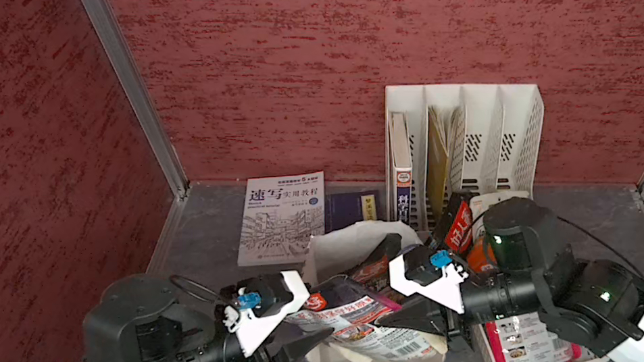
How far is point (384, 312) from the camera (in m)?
0.569
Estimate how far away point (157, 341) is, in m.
0.405
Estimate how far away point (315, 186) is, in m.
1.208
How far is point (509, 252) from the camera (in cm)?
48.6
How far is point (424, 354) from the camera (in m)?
0.642
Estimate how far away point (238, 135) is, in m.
1.163
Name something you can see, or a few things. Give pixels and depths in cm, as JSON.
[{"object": "brown folders in organizer", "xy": [444, 144], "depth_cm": 98.6}]
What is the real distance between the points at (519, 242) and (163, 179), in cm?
102.0
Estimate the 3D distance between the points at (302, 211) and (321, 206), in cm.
4.7
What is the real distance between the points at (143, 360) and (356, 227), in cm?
43.7
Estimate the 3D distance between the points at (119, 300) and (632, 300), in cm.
45.1
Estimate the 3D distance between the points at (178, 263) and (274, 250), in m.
0.215
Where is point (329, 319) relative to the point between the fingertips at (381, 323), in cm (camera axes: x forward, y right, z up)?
-2.3, -5.9, 0.9
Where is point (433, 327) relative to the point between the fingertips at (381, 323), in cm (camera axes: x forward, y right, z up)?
-3.2, 6.0, 0.1
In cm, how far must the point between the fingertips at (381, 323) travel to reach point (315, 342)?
9.4
